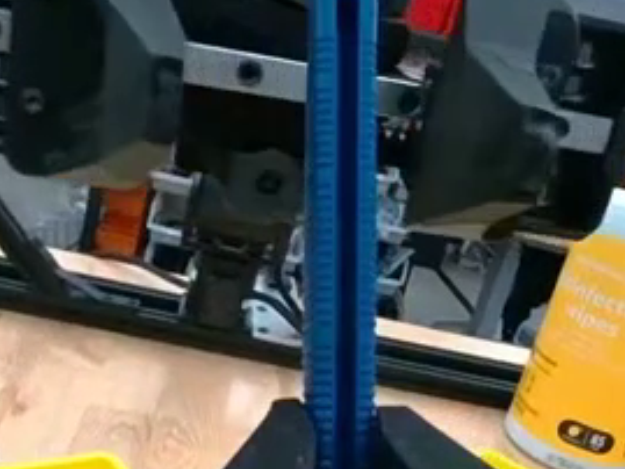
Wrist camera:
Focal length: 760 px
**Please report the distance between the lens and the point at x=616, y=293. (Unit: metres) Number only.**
0.554

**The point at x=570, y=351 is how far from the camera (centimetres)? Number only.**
57.6

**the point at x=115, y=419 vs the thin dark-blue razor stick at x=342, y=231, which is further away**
point at x=115, y=419

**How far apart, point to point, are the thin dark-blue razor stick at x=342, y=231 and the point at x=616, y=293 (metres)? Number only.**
0.502

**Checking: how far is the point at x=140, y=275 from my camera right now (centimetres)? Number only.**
71.4

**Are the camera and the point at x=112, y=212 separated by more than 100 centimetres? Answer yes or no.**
Yes.

